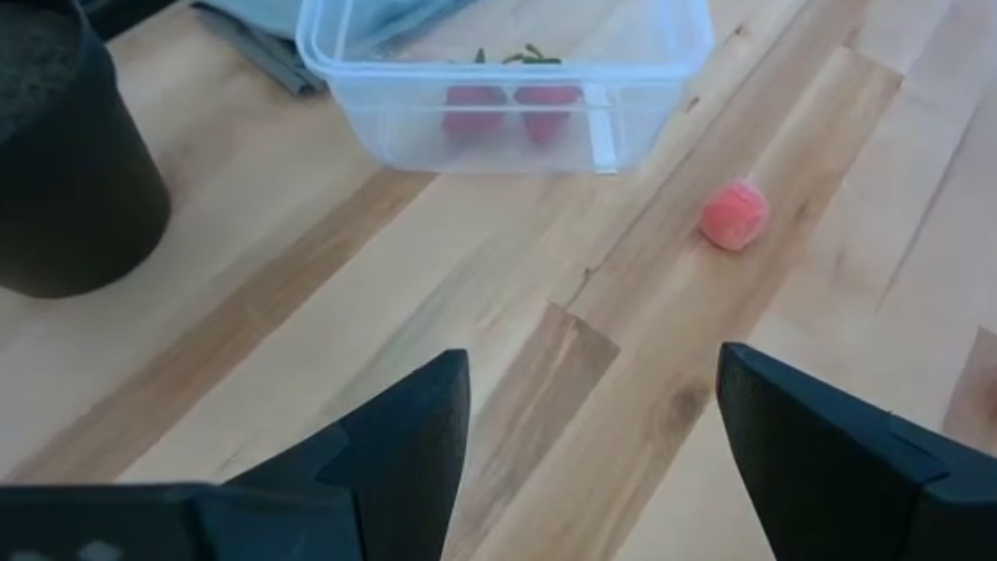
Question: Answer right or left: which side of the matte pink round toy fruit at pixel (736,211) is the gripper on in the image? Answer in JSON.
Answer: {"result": "left"}

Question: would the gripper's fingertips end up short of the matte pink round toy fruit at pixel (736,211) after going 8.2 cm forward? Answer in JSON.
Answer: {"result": true}

